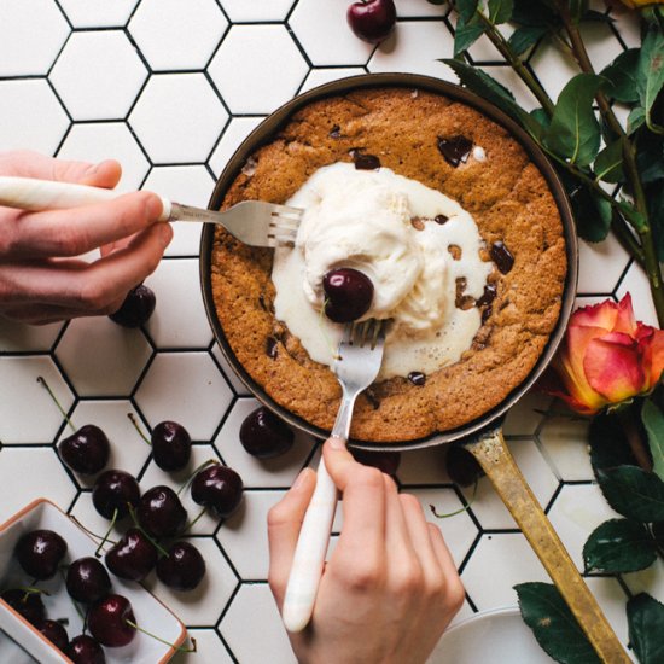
### Hey, how wide's the dark cherry at (347, 295), in m?
Roughly 0.024 m.

### Quick question, how long is the white fork handle at (310, 553), in m?
Roughly 0.080 m.

### Please check if the vanilla ice cream at (390, 260)'s width goes beyond 0.07 m. (yes/no)
Yes.

### Is the width of the pan rim at (453, 94) above 0.3 m? (yes/no)
No.

### Any idea how wide the golden brown crust at (415, 158) is, in m?
Roughly 0.187 m.

### I'm curious how wide the white fork handle at (310, 553) is. Report lengths in m.
Roughly 0.013 m.

### The fork at (325, 493) — depth, in m?
Roughly 0.581 m.

